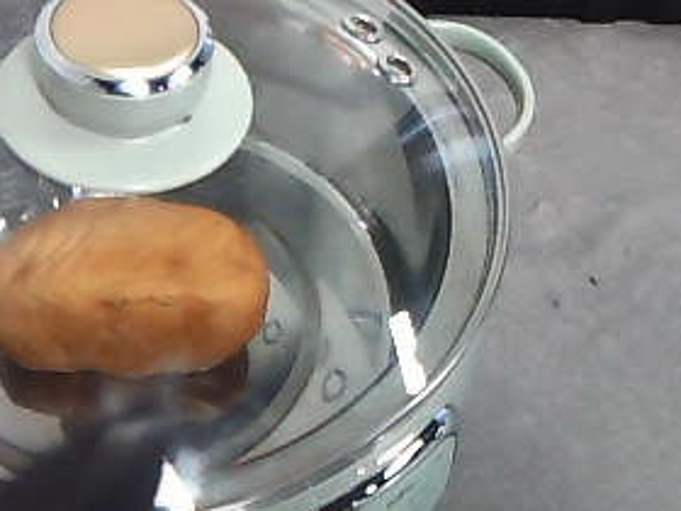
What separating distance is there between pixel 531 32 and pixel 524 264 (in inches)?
6.71

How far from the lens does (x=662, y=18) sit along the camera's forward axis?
652mm

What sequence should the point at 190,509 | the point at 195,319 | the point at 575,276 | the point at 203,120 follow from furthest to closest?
1. the point at 575,276
2. the point at 195,319
3. the point at 203,120
4. the point at 190,509

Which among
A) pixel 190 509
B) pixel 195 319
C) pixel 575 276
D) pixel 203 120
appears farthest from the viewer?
pixel 575 276

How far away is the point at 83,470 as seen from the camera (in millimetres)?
114

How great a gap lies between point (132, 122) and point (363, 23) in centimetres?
13.4

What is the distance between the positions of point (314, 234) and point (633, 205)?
183mm

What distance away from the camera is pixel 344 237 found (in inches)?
18.72

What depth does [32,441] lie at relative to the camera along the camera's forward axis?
418 millimetres

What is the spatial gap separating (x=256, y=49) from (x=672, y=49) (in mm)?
306

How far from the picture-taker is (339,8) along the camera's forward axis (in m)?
0.425

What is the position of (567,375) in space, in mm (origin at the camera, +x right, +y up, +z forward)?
(102, -55, 497)

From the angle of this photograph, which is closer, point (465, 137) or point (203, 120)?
point (203, 120)

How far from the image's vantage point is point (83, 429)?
42.2 centimetres

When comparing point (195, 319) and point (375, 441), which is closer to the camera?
point (375, 441)

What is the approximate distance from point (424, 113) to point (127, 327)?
0.411 feet

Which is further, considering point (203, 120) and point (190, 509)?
point (203, 120)

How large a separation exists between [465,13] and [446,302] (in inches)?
12.51

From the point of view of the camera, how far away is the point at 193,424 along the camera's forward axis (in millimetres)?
425

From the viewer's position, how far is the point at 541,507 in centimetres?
46.0

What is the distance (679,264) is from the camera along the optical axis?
1.780ft

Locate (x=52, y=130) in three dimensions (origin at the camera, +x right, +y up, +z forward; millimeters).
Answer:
(-78, 35, 323)

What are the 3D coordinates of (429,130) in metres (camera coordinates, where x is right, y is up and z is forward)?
(0.032, 0.046, 0.402)
